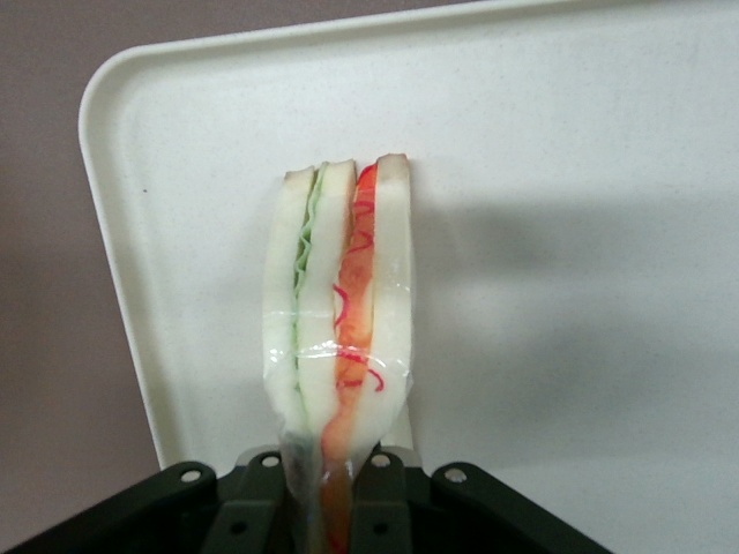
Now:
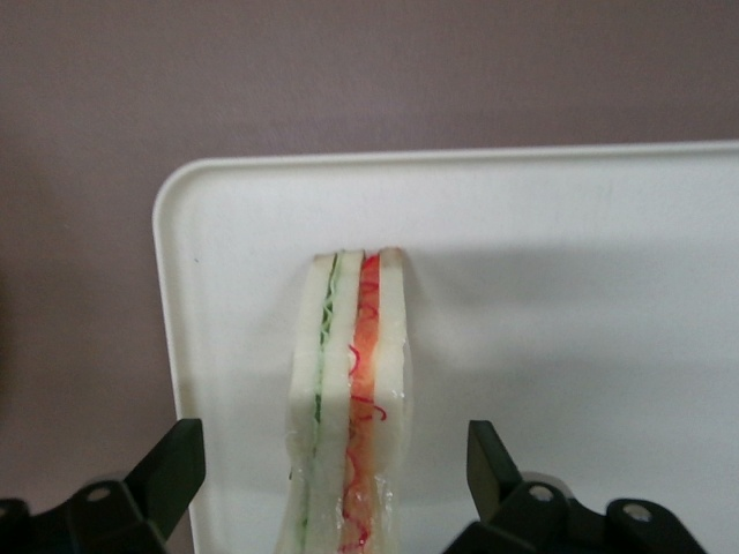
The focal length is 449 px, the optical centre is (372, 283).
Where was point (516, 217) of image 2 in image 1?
[560, 100]
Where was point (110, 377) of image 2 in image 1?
[61, 344]
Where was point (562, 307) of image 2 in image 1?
[625, 222]
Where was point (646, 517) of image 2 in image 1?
on the gripper
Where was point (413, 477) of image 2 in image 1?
[436, 448]
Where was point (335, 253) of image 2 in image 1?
[314, 167]
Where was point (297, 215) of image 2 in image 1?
[265, 119]
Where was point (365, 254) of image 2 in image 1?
[356, 166]
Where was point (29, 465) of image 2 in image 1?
out of view
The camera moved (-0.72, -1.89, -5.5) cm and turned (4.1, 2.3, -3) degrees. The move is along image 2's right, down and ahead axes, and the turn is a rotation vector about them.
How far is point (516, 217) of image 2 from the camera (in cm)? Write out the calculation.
In image 1: (560, 100)
Lens distortion: small
Corrected for the turn = (560, 100) rotated by (-4.1, -2.3, 3) degrees = (543, 148)
Parallax in y = 148 - 217 = -69 px
Pixels from centre = 148 - 283 = -135 px
Depth = (focal length * move down - pixels from centre * move ahead) / parallax = (449 * (-1.89) - (-135) * (-5.5)) / (-69) = (-848.61 - 742.5) / (-69) = -1591.11 / (-69) = 23.1 cm
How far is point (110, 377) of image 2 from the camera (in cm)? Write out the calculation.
In image 1: (61, 344)
Lens distortion: small
Corrected for the turn = (61, 344) rotated by (-4.1, -2.3, 3) degrees = (26, 362)
Parallax in x = 26 - 110 = -84 px
Pixels from centre = 26 - 372 = -346 px
Depth = (focal length * move right - pixels from centre * move ahead) / parallax = (449 * (-0.72) - (-346) * (-5.5)) / (-84) = (-323.28 - 1903) / (-84) = -2226.28 / (-84) = 26.5 cm
